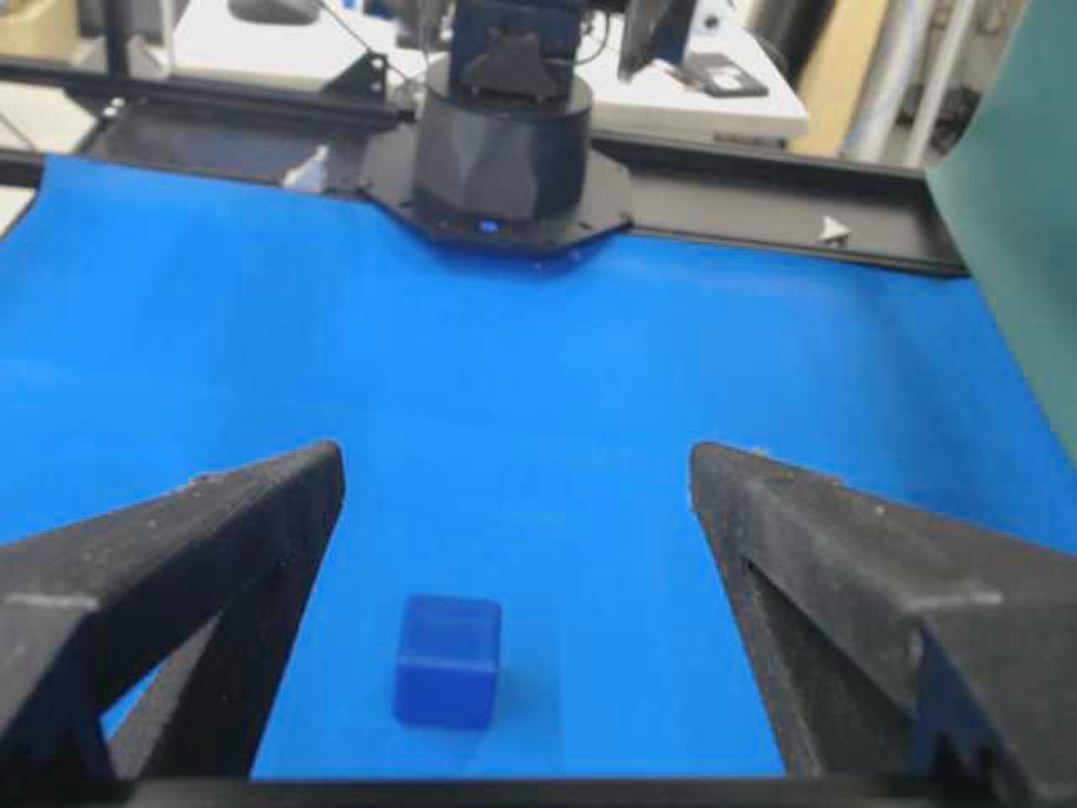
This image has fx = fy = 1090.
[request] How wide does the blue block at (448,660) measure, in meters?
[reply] About 0.039 meters
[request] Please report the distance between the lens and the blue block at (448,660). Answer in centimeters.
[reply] About 42.1 centimeters
